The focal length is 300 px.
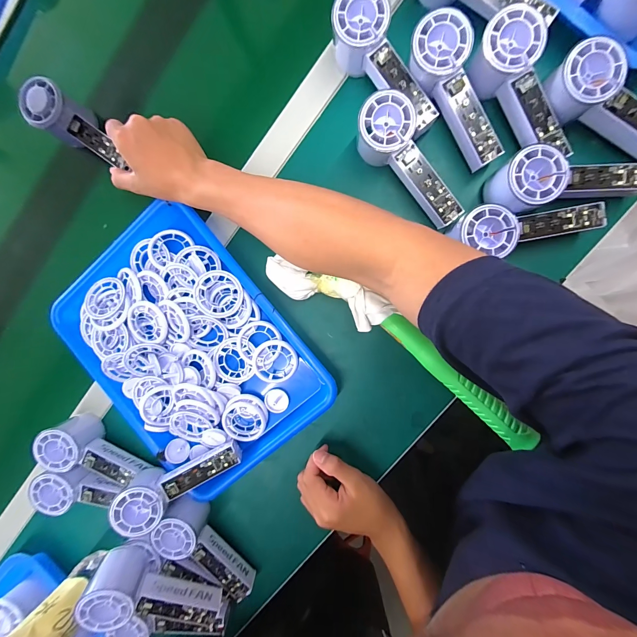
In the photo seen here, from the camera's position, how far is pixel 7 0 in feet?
1.438

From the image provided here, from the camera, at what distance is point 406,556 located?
0.350m

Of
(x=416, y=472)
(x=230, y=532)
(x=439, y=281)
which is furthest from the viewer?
(x=416, y=472)

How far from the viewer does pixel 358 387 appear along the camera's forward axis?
388 millimetres

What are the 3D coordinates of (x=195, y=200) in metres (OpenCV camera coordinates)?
(-0.136, -0.130, 0.335)

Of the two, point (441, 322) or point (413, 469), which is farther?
point (413, 469)

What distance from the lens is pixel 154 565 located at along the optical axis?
37.9 centimetres

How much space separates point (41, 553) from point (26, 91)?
2.093 feet

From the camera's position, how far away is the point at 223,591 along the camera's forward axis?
39.0cm

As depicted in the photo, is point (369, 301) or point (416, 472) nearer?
point (369, 301)

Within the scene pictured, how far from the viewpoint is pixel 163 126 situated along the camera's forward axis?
33.5cm

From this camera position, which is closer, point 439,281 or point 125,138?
point 439,281

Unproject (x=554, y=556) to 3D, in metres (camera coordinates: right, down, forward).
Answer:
(0.155, 0.156, 0.198)

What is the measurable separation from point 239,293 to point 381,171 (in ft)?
0.740

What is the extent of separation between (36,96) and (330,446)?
1.881ft

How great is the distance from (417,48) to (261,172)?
0.207 meters

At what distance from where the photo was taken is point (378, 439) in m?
0.387

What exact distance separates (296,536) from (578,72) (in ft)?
2.020

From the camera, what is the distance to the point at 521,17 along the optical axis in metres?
0.285

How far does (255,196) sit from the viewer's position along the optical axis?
0.982ft

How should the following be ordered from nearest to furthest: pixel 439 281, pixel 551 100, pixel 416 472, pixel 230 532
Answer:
pixel 439 281 < pixel 551 100 < pixel 230 532 < pixel 416 472

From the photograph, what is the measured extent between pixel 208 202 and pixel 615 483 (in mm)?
384

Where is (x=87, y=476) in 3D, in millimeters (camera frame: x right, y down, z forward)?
(-314, 215, 410)
